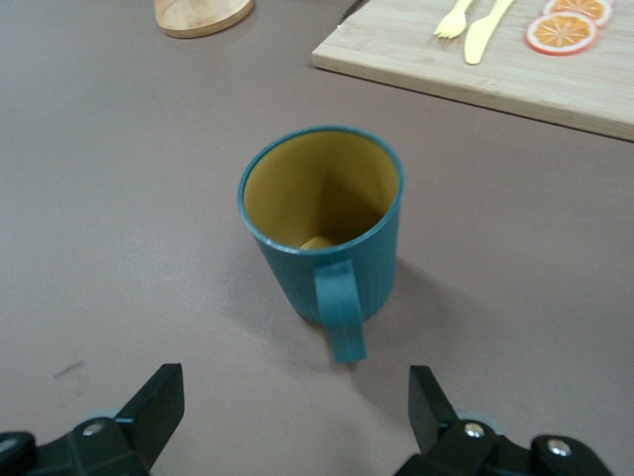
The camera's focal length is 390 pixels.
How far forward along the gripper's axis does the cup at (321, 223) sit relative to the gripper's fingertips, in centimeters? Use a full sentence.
Along the gripper's pointing direction, the cup at (321, 223) lies ahead of the fingertips by 10.8 centimeters.

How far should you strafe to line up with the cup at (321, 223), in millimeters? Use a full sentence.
The left-right offset of the cup at (321, 223) with respect to the end effector is 11 millimeters right.

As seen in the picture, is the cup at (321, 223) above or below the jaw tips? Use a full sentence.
The cup at (321, 223) appears above the jaw tips in the picture.

